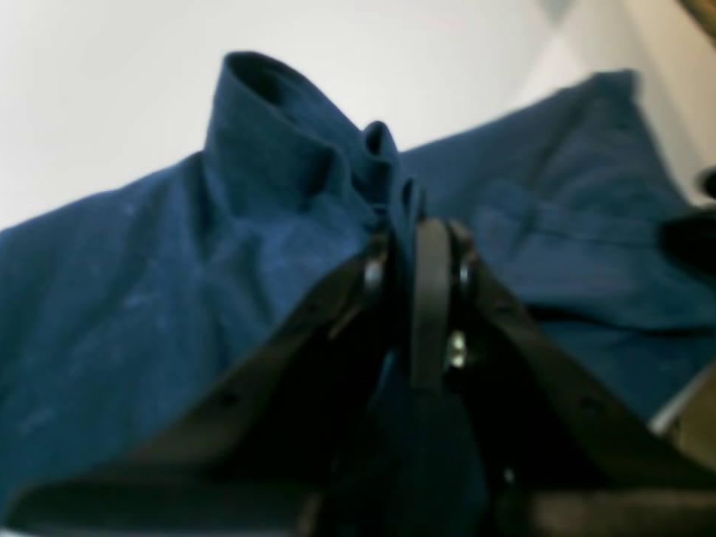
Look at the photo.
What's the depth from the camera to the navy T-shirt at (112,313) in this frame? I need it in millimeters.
145 millimeters

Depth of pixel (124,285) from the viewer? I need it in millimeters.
149 millimeters

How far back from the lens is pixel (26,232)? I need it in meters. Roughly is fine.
0.15 meters

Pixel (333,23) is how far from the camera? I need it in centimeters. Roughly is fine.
23 centimeters

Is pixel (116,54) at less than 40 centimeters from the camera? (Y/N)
Y

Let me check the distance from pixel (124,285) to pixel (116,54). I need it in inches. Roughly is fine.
5 inches

